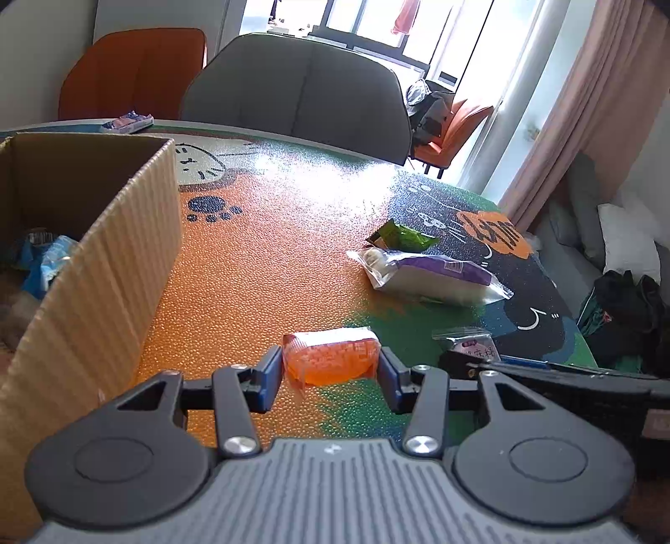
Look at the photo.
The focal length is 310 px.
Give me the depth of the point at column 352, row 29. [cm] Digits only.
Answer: 224.4
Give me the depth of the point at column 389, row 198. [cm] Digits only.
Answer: 38.4
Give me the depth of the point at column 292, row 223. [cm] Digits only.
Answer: 28.9
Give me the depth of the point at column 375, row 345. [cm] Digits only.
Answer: 14.4
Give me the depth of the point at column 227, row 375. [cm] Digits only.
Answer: 9.3
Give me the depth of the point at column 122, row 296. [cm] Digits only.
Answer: 11.1
